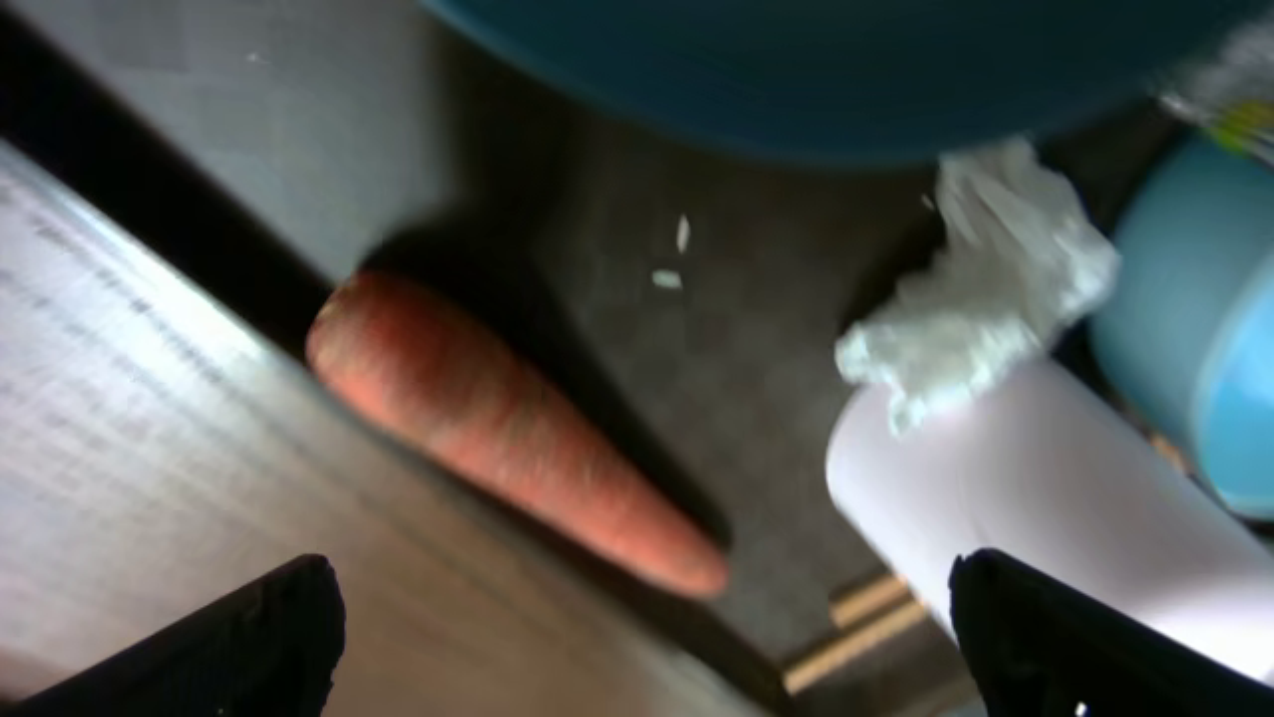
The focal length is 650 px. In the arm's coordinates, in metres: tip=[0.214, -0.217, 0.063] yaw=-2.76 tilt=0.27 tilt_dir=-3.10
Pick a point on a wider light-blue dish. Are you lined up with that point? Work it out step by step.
Wider light-blue dish: pixel (799, 80)
Going straight down, the gripper lands at: (564, 351)
Gap right in the picture ≈ 0.033 m
Gap up in the picture ≈ 0.064 m
Picture right, in the arm's axes = (cos(yaw), sin(yaw)) = (cos(-2.76), sin(-2.76)) = (-0.928, -0.372)
Picture up, in the arm's axes = (-sin(yaw), cos(yaw)) = (0.372, -0.928)
Move = gap right × picture right + gap up × picture up = 0.033 × (-0.928, -0.372) + 0.064 × (0.372, -0.928) = (-0.007, -0.072) m
New position = tip + move = (0.214, -0.217) + (-0.007, -0.072) = (0.207, -0.289) m
Length of the move = √((-0.007)² + (-0.072)²) = 0.072 m
Lined up (within 0.02 m)? 0.072 ≥ 0.02, so no
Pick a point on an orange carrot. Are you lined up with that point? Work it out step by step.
Orange carrot: pixel (409, 359)
Going straight down, the gripper lands at: (564, 351)
Gap right in the picture ≈ -0.032 m
Gap up in the picture ≈ 0.016 m
Picture right, in the arm's axes = (cos(yaw), sin(yaw)) = (cos(-2.76), sin(-2.76)) = (-0.928, -0.372)
Picture up, in the arm's axes = (-sin(yaw), cos(yaw)) = (0.372, -0.928)
Move = gap right × picture right + gap up × picture up = -0.032 × (-0.928, -0.372) + 0.016 × (0.372, -0.928) = (0.036, -0.003) m
New position = tip + move = (0.214, -0.217) + (0.036, -0.003) = (0.250, -0.220) m
Length of the move = √(0.036² + (-0.003)²) = 0.036 m
Lined up (within 0.02 m)? 0.036 ≥ 0.02, so no
